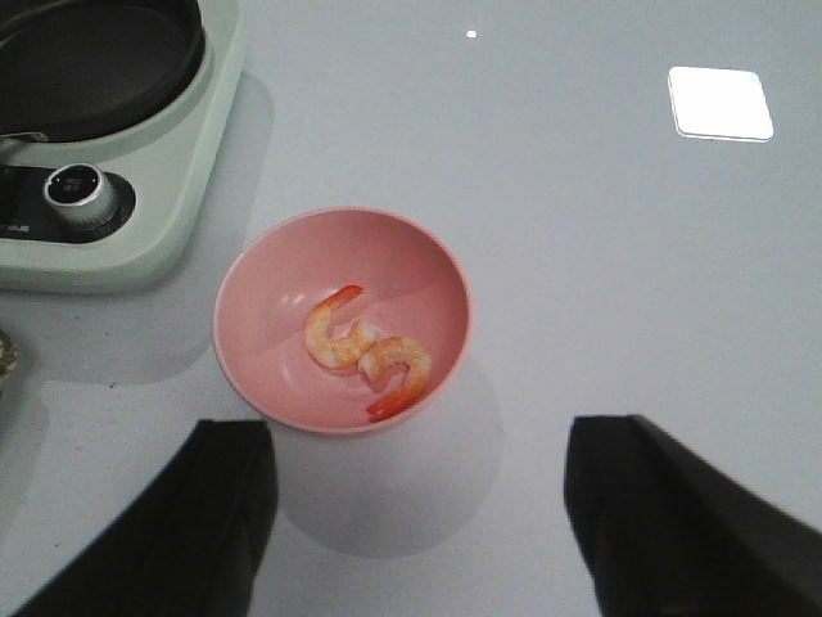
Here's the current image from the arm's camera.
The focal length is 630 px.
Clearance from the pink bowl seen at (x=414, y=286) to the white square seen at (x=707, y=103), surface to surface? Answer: about 24.6 cm
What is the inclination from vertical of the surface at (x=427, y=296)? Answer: about 30°
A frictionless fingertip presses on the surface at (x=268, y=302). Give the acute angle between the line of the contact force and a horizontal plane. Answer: about 27°
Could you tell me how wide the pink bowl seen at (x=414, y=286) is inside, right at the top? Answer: about 12.6 cm
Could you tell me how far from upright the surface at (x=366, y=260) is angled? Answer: about 28°
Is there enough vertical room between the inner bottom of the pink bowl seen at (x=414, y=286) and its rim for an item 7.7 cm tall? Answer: nope
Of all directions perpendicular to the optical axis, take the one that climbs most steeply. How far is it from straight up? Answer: about 61°
